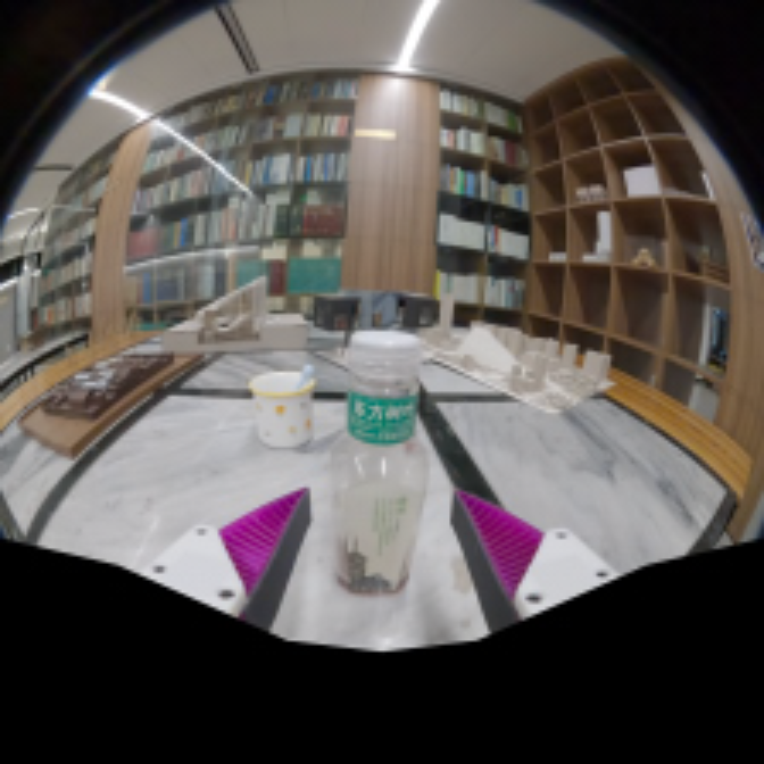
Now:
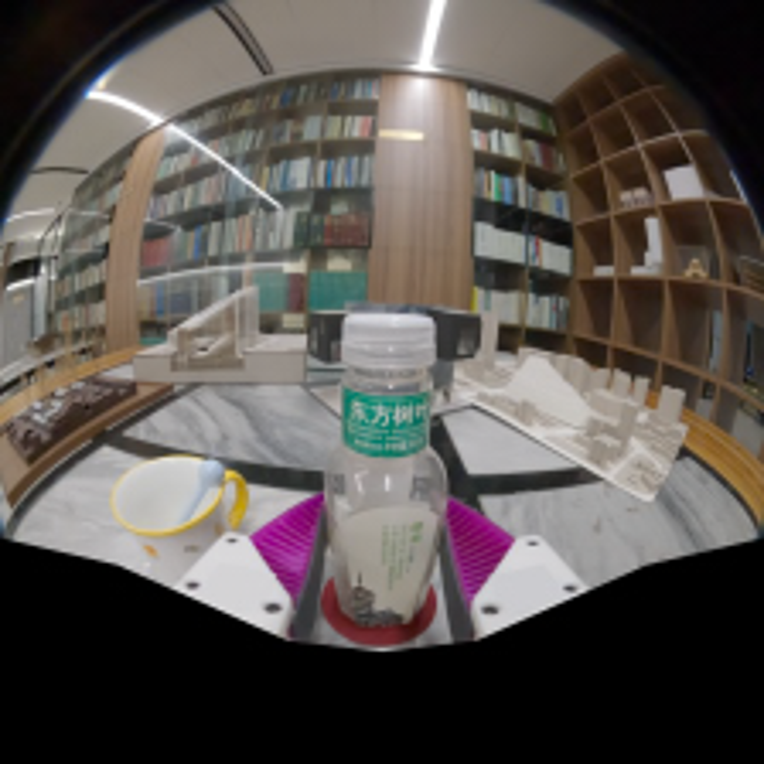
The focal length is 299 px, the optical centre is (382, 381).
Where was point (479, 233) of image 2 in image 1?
[442, 223]
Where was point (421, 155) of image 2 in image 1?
[392, 153]
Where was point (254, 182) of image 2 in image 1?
[237, 178]
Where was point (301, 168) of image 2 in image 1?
[282, 164]
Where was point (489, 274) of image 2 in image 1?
[451, 258]
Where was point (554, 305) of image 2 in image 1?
[510, 286]
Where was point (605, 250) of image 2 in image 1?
[560, 238]
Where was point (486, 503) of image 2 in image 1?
[439, 406]
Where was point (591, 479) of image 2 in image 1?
[510, 400]
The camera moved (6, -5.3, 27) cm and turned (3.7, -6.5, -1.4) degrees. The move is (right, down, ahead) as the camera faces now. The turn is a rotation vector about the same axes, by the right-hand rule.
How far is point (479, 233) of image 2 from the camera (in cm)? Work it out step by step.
Same point in image 1: (442, 223)
Lens distortion: too large to triangulate
Depth by eye ≈ 193.1 cm
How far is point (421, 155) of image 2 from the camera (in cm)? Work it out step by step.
Same point in image 1: (392, 153)
Lens distortion: too large to triangulate
Depth by eye ≈ 176.5 cm
